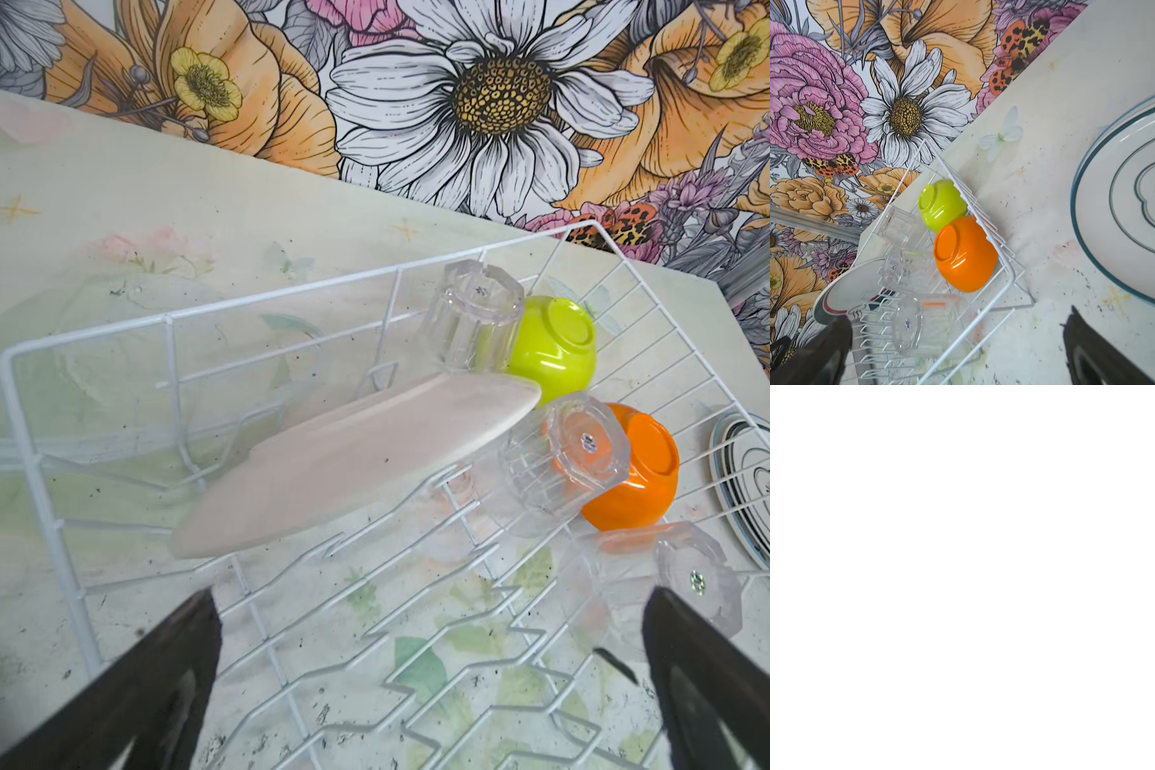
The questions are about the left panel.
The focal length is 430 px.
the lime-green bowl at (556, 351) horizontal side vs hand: right
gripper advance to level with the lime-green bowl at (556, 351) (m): 0.280
